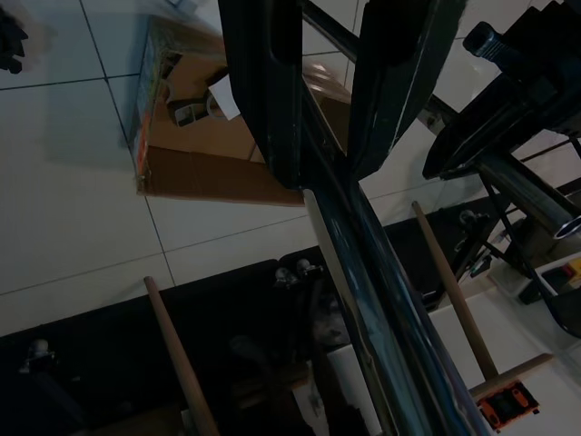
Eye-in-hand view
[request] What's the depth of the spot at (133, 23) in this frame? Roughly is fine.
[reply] 60 cm
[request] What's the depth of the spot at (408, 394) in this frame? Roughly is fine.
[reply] 7 cm
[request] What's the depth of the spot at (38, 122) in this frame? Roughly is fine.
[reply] 65 cm
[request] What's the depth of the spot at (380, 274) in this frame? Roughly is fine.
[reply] 8 cm
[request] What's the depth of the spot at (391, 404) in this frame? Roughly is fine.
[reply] 7 cm
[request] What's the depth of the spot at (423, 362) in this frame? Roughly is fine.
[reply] 8 cm
